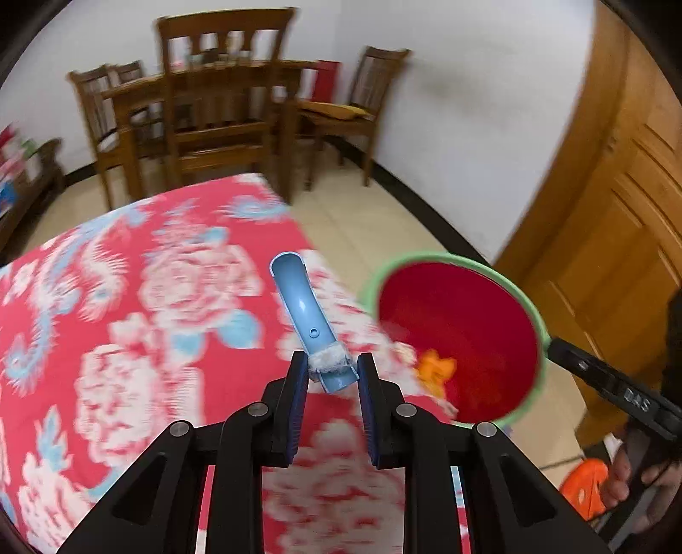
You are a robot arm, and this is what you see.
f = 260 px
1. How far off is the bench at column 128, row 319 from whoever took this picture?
It's 17.7 cm away.
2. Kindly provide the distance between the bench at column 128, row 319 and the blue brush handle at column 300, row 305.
16.8 cm
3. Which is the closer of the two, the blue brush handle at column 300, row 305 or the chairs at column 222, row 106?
I'd say the blue brush handle.
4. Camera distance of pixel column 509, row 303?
Looks like 31.8 cm.
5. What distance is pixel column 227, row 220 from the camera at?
Roughly 28.5 cm.
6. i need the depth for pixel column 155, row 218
About 27.2 cm.
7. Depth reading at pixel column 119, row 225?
25.4 cm.
